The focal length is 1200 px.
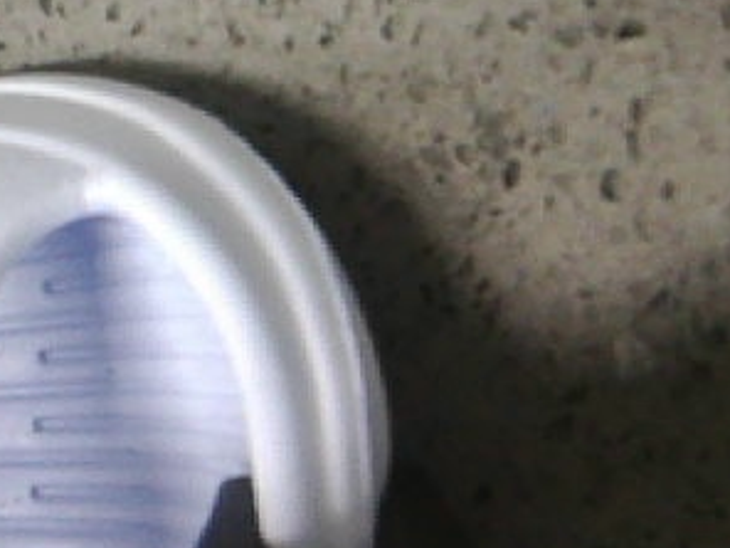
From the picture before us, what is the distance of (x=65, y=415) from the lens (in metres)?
0.145

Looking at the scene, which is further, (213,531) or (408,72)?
(408,72)

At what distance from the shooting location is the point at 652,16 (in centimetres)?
11.6

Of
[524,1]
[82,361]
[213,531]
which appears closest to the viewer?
[213,531]

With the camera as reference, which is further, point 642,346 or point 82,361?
point 82,361

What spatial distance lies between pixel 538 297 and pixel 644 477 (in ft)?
0.066

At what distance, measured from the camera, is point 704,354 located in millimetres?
115

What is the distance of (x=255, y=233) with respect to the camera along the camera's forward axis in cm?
11.8

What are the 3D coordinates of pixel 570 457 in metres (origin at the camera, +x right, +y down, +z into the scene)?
(0.021, 0.018, 0.123)

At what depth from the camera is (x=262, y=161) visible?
0.128 meters

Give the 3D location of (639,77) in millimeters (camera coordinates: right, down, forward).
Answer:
(27, -19, 117)

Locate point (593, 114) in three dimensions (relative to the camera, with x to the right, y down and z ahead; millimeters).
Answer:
(23, -16, 120)

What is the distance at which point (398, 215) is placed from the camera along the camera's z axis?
0.132 m

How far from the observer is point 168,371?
0.456 feet

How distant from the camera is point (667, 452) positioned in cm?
11.7

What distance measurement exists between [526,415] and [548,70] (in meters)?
0.035

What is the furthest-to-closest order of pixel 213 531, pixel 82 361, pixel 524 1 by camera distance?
pixel 82 361
pixel 524 1
pixel 213 531

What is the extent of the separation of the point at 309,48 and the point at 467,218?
28 millimetres

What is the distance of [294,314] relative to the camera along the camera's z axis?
112 millimetres

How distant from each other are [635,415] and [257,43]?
6.0cm

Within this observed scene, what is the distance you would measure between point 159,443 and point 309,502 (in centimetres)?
4.2

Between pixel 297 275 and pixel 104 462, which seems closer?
pixel 297 275

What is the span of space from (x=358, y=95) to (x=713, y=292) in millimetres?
44
